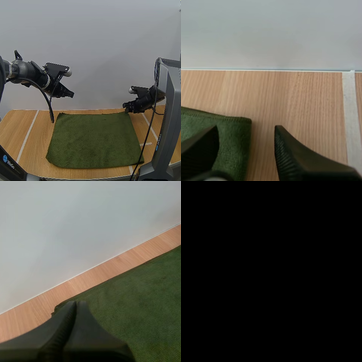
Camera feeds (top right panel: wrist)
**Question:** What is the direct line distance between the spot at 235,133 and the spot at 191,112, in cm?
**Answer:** About 6.6 cm

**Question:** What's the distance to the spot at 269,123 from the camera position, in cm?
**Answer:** About 14.7 cm

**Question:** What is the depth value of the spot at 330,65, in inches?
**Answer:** About 5.9 in

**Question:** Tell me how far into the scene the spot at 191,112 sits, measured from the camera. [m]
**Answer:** About 0.166 m

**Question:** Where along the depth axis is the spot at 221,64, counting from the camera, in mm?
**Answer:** About 176 mm

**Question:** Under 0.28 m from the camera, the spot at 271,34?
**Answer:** Yes

